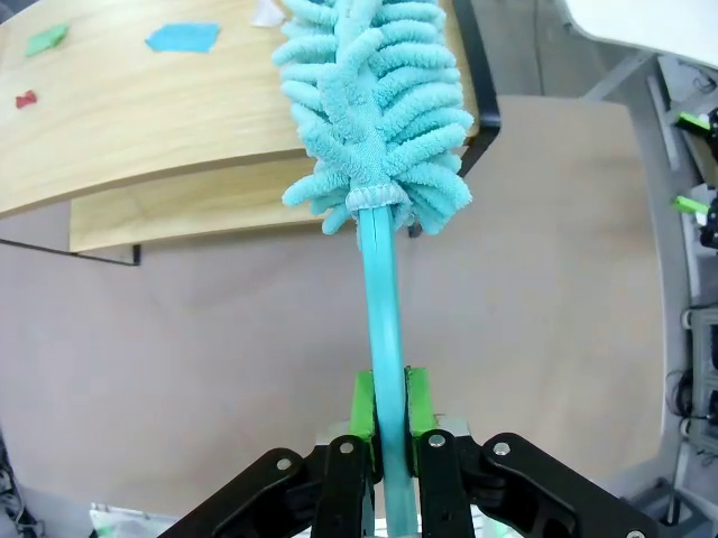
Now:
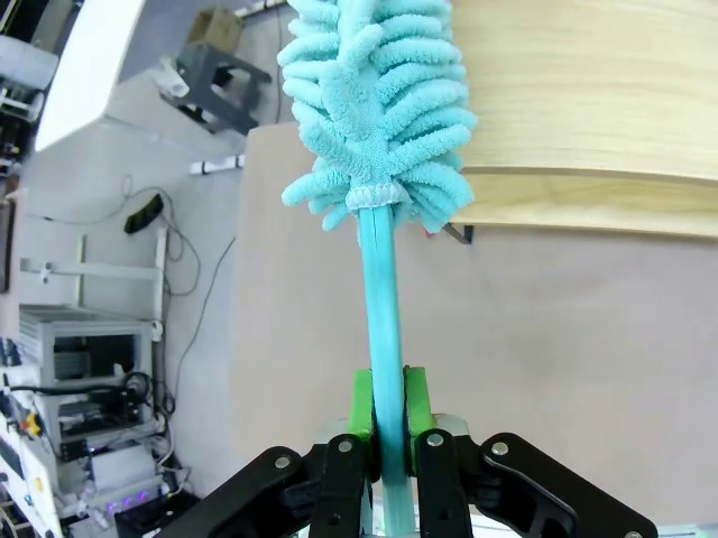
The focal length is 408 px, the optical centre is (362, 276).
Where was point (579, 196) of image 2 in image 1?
[167, 212]
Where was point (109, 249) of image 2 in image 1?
out of view
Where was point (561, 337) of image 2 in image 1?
[230, 344]
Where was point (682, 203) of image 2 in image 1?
[271, 197]
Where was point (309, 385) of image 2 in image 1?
[51, 414]
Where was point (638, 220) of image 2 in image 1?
[223, 224]
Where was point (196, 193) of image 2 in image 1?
out of view
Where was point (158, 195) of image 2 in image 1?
out of view
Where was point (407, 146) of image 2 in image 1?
moved
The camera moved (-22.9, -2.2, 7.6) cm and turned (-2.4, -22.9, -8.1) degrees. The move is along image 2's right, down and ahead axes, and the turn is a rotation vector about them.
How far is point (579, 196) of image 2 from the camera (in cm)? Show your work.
In image 1: (167, 212)
Lens distortion: too large to triangulate
Estimated depth: about 34.3 cm
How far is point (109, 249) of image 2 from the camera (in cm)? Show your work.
In image 1: out of view, so can't triangulate
Estimated depth: about 224.5 cm
